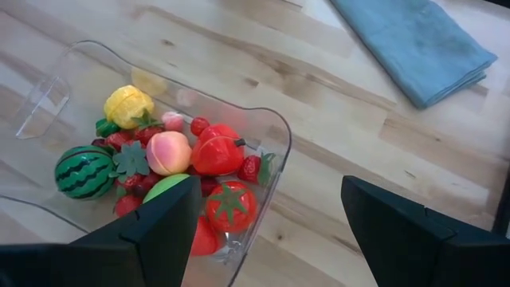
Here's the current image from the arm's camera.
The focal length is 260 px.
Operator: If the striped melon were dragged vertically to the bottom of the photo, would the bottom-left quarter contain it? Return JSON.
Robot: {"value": "yes"}
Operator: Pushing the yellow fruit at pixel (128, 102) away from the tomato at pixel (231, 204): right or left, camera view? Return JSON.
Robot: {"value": "left"}
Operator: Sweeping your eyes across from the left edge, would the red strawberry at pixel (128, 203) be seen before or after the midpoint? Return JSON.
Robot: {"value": "before"}
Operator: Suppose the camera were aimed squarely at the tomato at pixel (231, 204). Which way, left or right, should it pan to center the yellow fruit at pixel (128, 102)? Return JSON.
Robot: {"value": "left"}
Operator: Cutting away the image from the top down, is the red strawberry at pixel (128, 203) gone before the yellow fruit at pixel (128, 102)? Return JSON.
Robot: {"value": "no"}
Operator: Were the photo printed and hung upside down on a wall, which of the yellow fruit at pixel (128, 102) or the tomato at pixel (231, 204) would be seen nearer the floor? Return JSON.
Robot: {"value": "the yellow fruit"}
